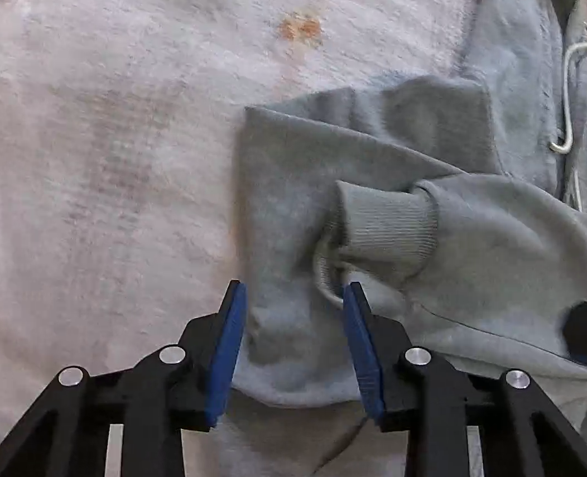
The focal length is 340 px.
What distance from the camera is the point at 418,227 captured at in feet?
0.593

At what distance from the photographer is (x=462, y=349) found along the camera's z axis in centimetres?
17.9

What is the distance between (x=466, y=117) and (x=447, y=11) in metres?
0.109

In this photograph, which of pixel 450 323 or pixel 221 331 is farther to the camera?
pixel 450 323

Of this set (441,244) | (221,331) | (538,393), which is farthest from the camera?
(441,244)

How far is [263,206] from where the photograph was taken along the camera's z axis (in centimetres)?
19.8

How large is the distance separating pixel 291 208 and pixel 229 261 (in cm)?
4.8

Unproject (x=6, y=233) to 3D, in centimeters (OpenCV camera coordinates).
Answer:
(-20.1, 0.2, 18.0)

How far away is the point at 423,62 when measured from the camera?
0.705 ft

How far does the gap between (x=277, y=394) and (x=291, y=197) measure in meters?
0.116

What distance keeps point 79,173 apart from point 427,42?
264 mm

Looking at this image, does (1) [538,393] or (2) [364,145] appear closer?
(1) [538,393]

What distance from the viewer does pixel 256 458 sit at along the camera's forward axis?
8.00 inches

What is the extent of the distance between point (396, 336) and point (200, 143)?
16.0 centimetres

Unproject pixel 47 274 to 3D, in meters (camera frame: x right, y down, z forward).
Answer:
(-0.162, 0.027, 0.185)

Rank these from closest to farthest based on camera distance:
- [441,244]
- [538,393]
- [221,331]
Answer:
[538,393] < [221,331] < [441,244]

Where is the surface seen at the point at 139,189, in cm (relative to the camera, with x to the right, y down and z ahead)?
(-9.4, -2.8, 19.3)

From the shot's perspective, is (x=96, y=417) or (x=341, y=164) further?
(x=341, y=164)

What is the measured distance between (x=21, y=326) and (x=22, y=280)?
3.3 centimetres

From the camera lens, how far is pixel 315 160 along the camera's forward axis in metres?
0.197

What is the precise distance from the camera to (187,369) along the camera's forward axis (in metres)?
0.079

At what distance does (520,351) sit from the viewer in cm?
17.4

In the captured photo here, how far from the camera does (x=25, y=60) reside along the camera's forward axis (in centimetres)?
17.6
